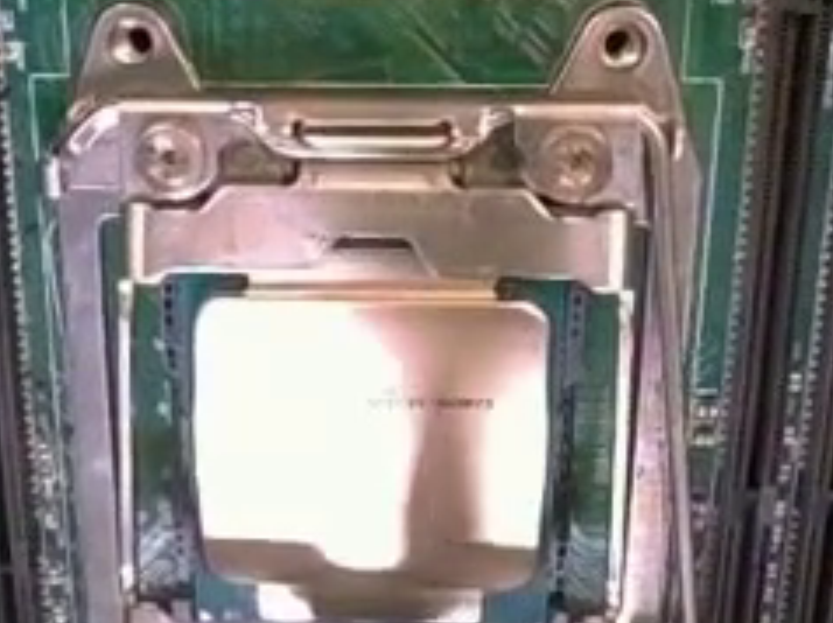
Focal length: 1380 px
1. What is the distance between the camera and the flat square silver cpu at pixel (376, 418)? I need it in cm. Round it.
17 cm
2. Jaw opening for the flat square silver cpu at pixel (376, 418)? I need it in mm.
43 mm
